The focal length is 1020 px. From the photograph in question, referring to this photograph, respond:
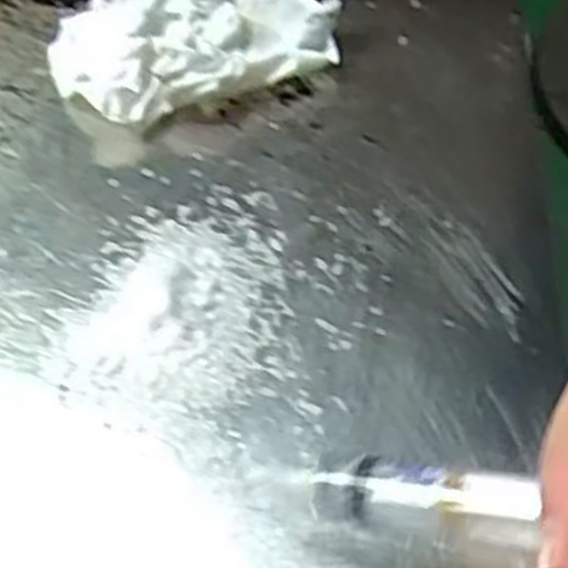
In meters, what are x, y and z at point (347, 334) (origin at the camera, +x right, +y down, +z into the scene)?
(0.019, 0.015, 0.305)

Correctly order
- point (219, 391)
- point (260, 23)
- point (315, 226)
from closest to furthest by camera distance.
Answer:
point (219, 391), point (315, 226), point (260, 23)

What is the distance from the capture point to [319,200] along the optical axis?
329 mm

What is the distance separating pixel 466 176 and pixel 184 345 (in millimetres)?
111

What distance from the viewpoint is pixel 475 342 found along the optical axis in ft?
0.995

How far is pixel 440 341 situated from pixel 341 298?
0.033 metres

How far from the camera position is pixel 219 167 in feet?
1.102

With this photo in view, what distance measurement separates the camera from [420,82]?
0.357 metres

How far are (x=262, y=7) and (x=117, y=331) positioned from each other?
0.429 feet

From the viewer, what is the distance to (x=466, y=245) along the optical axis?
0.322 m

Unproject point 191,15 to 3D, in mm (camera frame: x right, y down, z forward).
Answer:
(-32, -92, 352)

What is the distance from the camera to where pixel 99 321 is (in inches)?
12.02

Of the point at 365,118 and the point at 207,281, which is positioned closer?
the point at 207,281

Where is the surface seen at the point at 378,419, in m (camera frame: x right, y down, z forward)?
(0.027, 0.039, 0.289)

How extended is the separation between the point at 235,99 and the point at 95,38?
5.1 centimetres

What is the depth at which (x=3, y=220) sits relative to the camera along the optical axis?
1.066ft

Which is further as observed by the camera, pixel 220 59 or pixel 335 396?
pixel 220 59

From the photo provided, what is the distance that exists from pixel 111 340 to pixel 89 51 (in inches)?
4.10

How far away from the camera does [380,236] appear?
32.2cm

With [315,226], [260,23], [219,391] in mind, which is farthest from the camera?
[260,23]

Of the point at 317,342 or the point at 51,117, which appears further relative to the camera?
the point at 51,117

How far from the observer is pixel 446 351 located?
0.991 feet

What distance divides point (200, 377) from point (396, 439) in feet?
0.194
